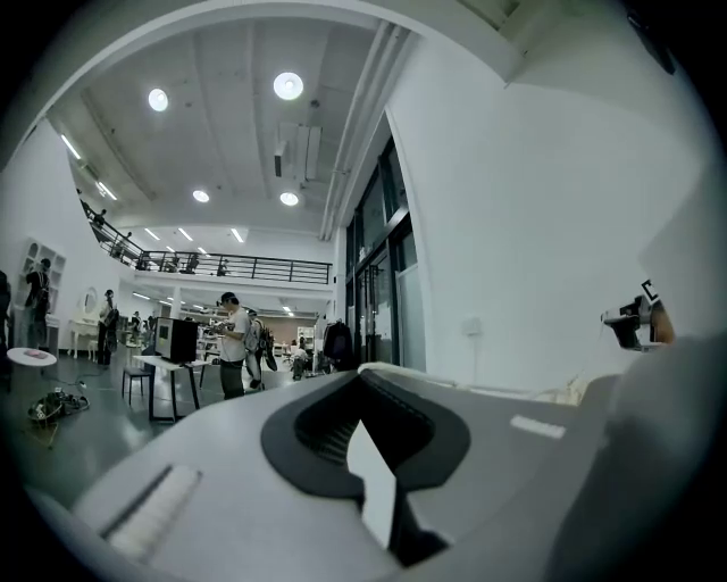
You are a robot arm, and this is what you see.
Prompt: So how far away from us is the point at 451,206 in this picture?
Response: 3.4 feet

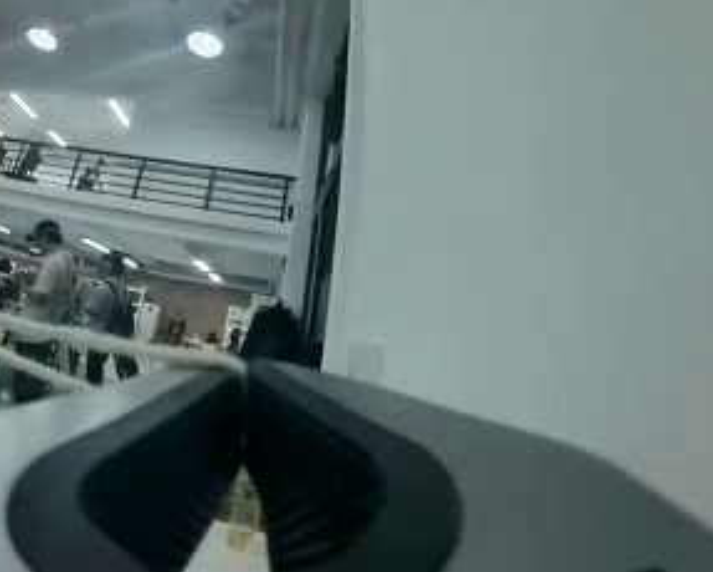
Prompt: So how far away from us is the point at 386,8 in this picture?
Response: 3.1 feet

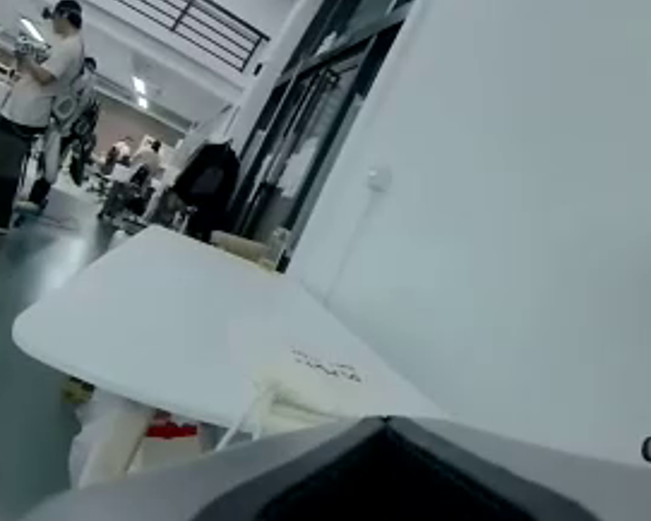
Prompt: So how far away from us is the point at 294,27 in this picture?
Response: 16.9 feet

